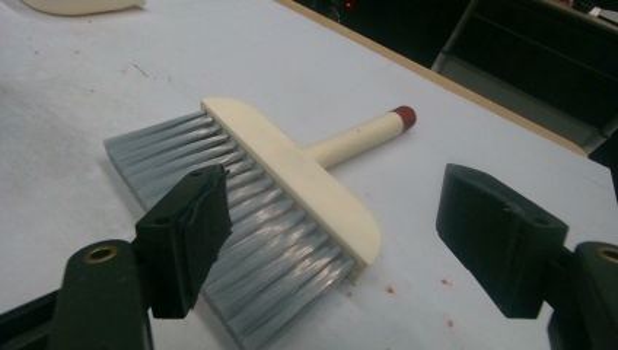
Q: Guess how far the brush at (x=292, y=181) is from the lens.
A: approximately 18.7cm
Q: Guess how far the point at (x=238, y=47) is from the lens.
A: approximately 34.6cm
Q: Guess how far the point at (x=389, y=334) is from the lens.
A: approximately 16.0cm
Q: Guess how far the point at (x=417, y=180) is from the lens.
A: approximately 26.0cm
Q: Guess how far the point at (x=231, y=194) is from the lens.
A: approximately 18.1cm
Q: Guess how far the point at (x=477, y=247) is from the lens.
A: approximately 8.1cm
